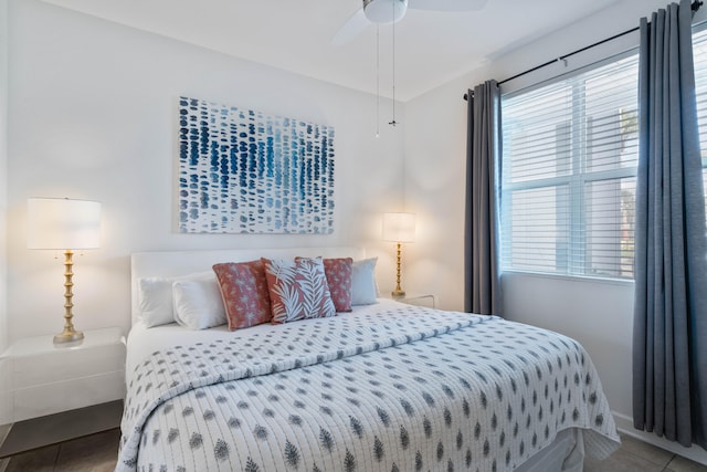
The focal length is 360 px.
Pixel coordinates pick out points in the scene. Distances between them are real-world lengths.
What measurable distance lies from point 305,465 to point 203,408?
1.20 ft

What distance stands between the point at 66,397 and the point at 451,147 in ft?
11.1

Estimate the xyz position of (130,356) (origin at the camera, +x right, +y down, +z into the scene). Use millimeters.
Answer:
(-1160, 627, 1859)

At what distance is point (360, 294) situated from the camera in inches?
110

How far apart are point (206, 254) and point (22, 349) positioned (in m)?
1.13

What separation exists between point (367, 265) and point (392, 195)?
1.23m

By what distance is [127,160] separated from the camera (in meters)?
2.52

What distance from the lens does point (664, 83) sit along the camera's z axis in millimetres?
1988

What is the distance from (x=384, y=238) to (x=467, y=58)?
173 centimetres

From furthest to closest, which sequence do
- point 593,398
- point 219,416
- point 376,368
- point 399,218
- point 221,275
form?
1. point 399,218
2. point 221,275
3. point 593,398
4. point 376,368
5. point 219,416

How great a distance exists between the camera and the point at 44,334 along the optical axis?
228cm

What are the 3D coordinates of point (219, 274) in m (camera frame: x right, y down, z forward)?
(-0.85, 0.24, 2.26)

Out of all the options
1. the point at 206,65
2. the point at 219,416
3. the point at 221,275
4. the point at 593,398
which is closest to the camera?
the point at 219,416

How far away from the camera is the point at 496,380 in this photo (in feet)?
4.45

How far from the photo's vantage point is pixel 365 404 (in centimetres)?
110

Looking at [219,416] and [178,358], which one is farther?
[178,358]

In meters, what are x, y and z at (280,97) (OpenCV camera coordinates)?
(-0.65, -1.22, 3.16)

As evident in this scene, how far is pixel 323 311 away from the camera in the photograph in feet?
7.80

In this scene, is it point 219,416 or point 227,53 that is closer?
point 219,416

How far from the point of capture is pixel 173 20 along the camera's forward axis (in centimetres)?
246

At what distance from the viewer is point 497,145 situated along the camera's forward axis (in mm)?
2902

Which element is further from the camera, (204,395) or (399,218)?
(399,218)

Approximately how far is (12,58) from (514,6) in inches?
124
